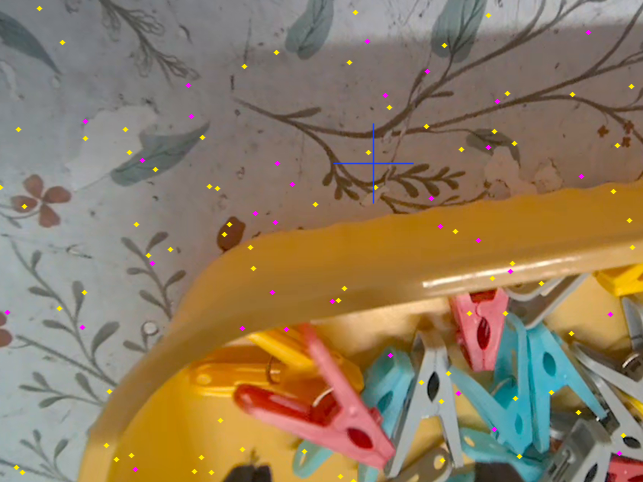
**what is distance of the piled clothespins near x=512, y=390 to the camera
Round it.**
19 cm or so.

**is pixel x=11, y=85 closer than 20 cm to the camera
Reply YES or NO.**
YES

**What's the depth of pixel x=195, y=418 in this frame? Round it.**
The depth is 19 cm.

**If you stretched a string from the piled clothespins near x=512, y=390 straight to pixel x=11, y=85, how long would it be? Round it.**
Straight line: 18 cm.

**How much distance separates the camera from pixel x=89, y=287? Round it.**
Roughly 17 cm.

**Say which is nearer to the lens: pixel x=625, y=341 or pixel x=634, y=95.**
Pixel x=634, y=95 is nearer the lens.

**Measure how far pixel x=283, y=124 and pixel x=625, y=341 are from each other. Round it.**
Roughly 16 cm.

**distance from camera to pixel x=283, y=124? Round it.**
About 16 cm from the camera.

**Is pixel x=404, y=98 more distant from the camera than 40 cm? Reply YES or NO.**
NO

